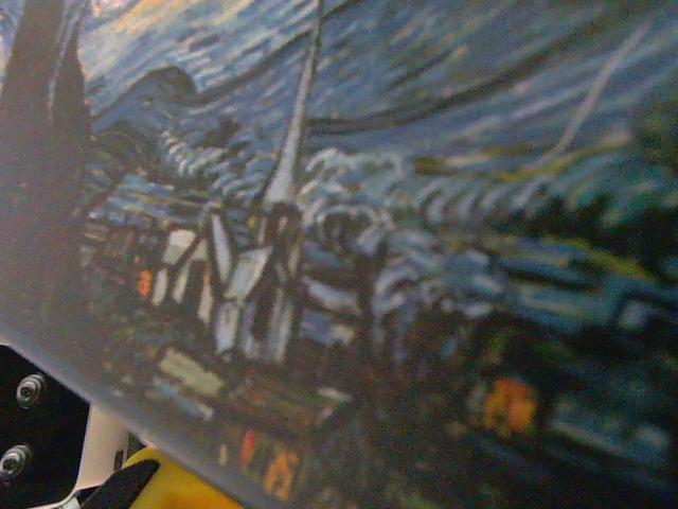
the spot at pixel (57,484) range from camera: 11.1 cm
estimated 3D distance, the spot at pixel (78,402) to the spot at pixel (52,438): 1.1 cm
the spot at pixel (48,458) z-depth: 11.0 cm
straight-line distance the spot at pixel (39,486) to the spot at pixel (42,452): 0.8 cm
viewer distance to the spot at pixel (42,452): 11.0 cm
